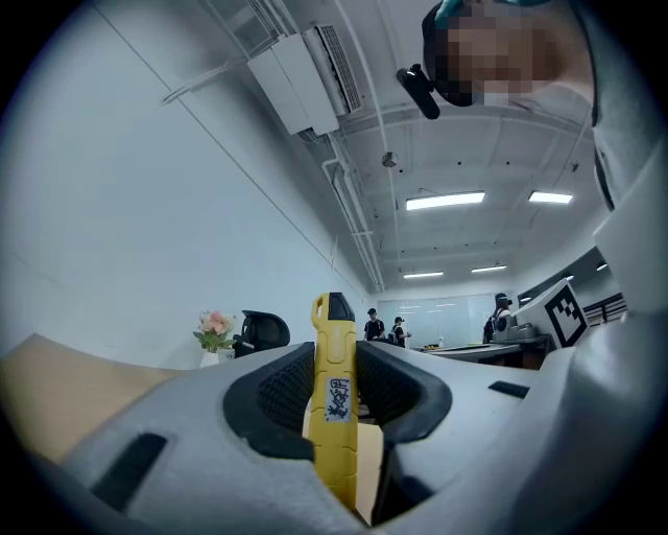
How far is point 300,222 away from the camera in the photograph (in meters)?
1.838

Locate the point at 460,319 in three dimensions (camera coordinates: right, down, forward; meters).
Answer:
(4.057, 1.765, 4.078)

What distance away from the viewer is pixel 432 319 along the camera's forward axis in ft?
14.440

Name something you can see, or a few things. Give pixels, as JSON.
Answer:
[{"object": "air conditioner", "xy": [308, 78]}, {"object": "walls", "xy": [145, 208]}]

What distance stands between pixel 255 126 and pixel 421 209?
3433 millimetres

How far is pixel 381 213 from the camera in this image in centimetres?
351.9

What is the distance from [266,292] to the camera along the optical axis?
124.6 centimetres

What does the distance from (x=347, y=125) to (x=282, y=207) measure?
1.284 meters

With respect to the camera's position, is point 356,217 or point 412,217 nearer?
point 356,217

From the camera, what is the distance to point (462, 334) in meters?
3.841

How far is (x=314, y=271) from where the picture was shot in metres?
2.065

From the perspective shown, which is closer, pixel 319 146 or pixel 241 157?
pixel 241 157

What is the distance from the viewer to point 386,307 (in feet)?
16.840

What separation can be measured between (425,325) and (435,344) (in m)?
0.670

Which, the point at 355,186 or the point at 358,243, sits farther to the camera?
the point at 358,243

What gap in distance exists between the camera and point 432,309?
4.527m

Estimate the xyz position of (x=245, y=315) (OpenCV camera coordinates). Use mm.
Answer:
(-463, 269, 745)

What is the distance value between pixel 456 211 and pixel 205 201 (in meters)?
4.395
